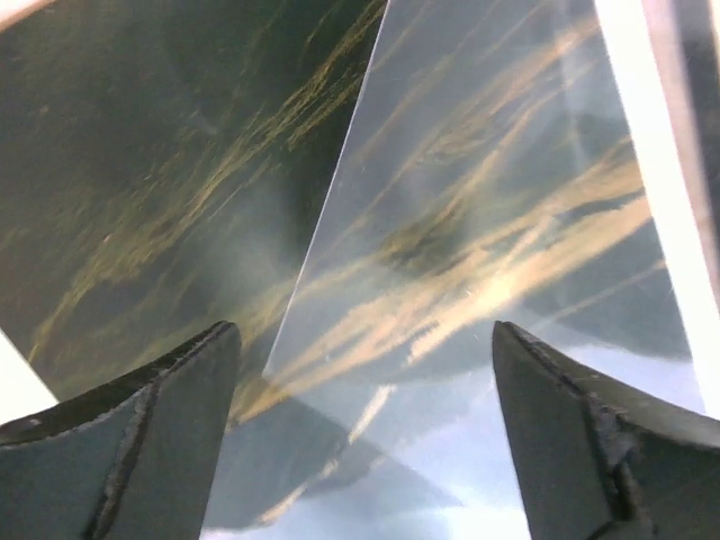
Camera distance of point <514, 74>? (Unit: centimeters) 17.8 cm
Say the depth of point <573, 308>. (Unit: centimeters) 20.8 cm
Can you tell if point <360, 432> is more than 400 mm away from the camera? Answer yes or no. no
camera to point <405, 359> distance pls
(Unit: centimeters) 21.8 cm
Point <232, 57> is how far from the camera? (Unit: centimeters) 17.8 cm
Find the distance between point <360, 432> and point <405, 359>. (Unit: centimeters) 4.5 cm
